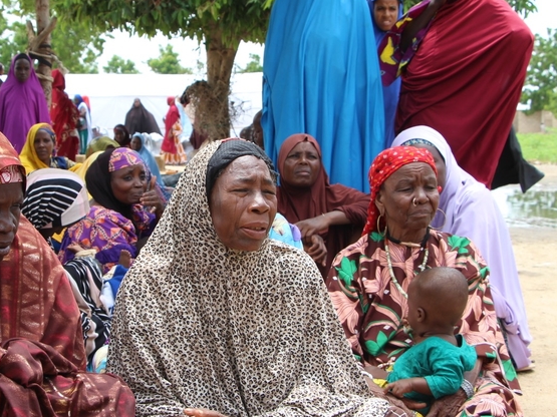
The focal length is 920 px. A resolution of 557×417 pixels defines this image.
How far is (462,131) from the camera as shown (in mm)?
6190

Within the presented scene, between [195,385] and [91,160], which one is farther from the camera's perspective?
[91,160]

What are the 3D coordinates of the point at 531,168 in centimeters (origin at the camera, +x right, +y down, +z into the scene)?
(176, -27, 664)

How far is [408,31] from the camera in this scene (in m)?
6.54

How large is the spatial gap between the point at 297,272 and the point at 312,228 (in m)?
1.80

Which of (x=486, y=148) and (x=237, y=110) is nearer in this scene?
(x=486, y=148)

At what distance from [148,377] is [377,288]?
143 centimetres

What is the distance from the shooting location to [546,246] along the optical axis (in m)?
11.6

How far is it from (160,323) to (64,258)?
1671 millimetres

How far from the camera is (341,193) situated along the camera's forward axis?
560 centimetres

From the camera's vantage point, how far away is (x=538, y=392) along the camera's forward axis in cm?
531

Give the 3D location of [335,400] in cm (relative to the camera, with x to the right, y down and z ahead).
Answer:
(20, 68, 330)

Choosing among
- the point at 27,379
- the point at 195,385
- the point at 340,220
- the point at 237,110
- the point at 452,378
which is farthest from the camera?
the point at 237,110

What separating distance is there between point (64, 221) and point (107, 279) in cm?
59

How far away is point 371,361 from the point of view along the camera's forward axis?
4236mm

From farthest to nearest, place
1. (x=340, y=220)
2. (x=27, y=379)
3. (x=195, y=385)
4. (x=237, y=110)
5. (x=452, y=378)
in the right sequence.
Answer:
1. (x=237, y=110)
2. (x=340, y=220)
3. (x=452, y=378)
4. (x=195, y=385)
5. (x=27, y=379)

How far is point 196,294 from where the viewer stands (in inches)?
133

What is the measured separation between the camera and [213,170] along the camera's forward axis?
3373 millimetres

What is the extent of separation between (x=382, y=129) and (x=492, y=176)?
30.9 inches

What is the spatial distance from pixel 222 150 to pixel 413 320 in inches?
47.8

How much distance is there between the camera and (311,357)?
3.40 m

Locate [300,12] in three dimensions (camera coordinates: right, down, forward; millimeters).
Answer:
(147, -1340, 6390)

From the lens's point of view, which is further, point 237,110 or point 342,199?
point 237,110
